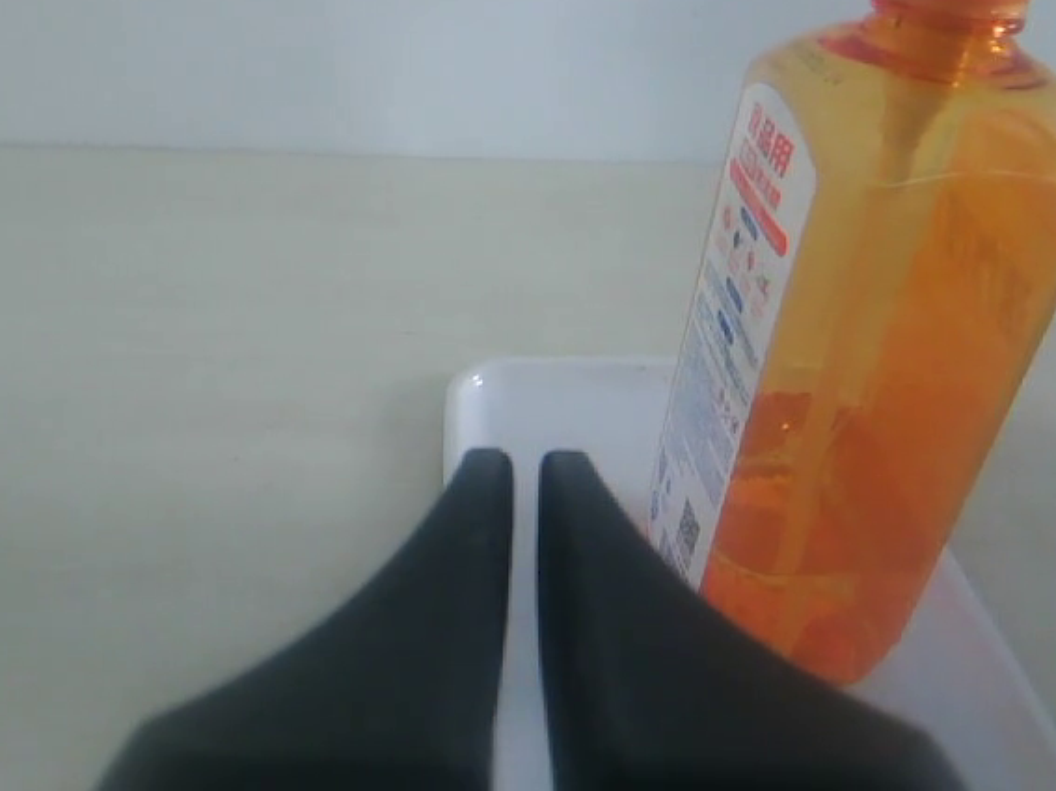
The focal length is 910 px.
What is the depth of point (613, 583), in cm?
8.5
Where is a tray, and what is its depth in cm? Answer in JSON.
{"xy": [563, 402], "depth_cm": 43.4}
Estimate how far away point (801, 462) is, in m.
0.265
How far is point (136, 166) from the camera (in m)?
0.636
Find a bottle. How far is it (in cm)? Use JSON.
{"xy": [898, 365], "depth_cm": 24.6}
